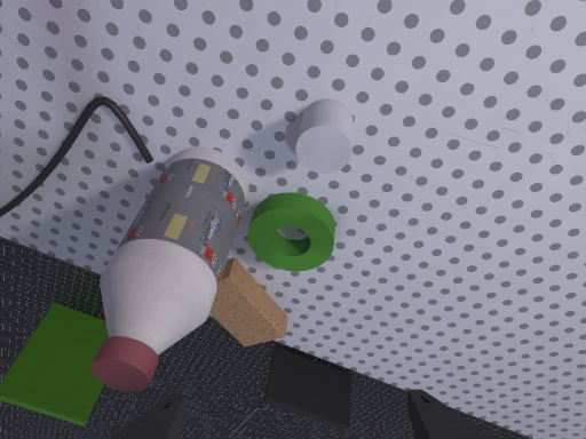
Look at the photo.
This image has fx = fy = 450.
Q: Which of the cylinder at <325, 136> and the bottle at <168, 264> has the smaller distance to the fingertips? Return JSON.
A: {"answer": "bottle"}
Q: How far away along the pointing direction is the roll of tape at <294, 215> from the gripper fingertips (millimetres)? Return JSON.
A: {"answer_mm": 189}
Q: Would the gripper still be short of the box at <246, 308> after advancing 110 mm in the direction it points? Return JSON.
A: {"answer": true}
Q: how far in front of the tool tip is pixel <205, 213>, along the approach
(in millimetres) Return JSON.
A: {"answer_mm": 141}
